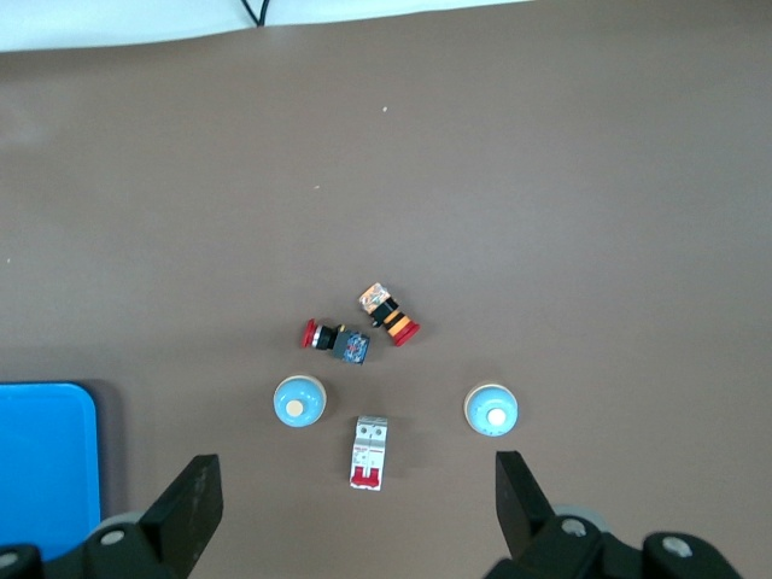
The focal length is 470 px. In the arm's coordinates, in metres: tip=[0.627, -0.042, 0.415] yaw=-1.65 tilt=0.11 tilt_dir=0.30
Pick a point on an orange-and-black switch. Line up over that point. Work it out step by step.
Orange-and-black switch: at (386, 313)
Going straight down, the gripper lands at: (391, 335)
Gap right in the picture ≈ -0.004 m
Gap up in the picture ≈ 0.029 m
Picture right, in the arm's axes = (cos(yaw), sin(yaw)) = (cos(-1.65), sin(-1.65)) = (-0.079, -0.997)
Picture up, in the arm's axes = (-sin(yaw), cos(yaw)) = (0.997, -0.079)
Move = gap right × picture right + gap up × picture up = -0.004 × (-0.079, -0.997) + 0.029 × (0.997, -0.079) = (0.029, 0.002) m
Goal = tip + move = (0.627, -0.042) + (0.029, 0.002) = (0.656, -0.040) m
Length of the move = √(0.029² + 0.002²) = 0.029 m
Lined up before the move (within 0.02 m)? 0.029 ≥ 0.02, so no
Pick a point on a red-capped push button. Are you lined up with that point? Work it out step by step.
Red-capped push button: at (333, 340)
Going straight down, the gripper lands at: (391, 335)
Gap right in the picture ≈ -0.068 m
Gap up in the picture ≈ -0.003 m
Picture right, in the arm's axes = (cos(yaw), sin(yaw)) = (cos(-1.65), sin(-1.65)) = (-0.079, -0.997)
Picture up, in the arm's axes = (-sin(yaw), cos(yaw)) = (0.997, -0.079)
Move = gap right × picture right + gap up × picture up = -0.068 × (-0.079, -0.997) + (-0.003) × (0.997, -0.079) = (0.002, 0.068) m
Goal = tip + move = (0.627, -0.042) + (0.002, 0.068) = (0.629, 0.026) m
Length of the move = √(0.002² + 0.068²) = 0.068 m
Lined up (within 0.02 m)? 0.068 ≥ 0.02, so no
